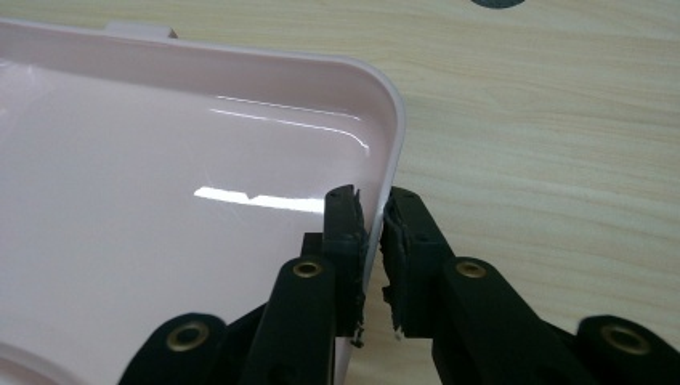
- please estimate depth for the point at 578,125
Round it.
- 20 cm
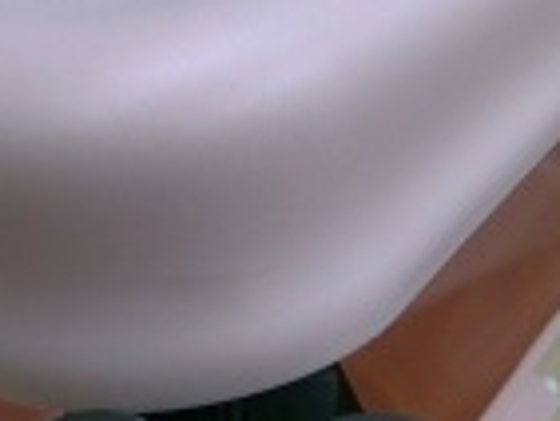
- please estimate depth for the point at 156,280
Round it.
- 7 cm
